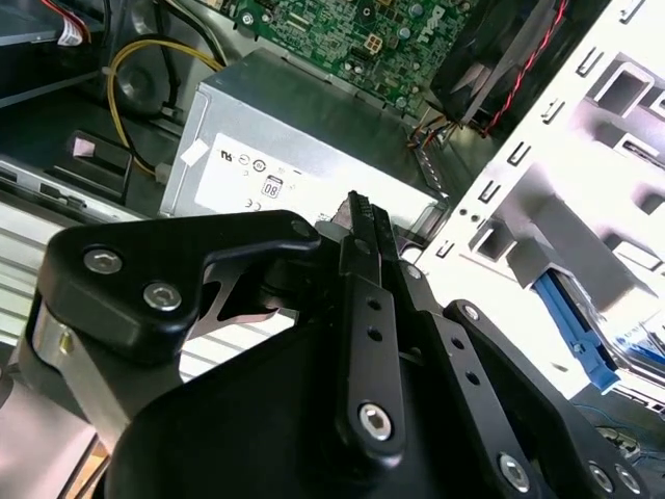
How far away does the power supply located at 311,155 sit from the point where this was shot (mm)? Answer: ~208 millimeters
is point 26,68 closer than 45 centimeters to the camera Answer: Yes
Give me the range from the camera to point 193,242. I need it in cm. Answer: ~9.0 centimeters
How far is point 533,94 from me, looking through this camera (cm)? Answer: ~18.1 centimeters
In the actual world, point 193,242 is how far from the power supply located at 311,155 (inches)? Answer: ~5.0 inches
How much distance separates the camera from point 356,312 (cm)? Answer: ~8.6 centimeters
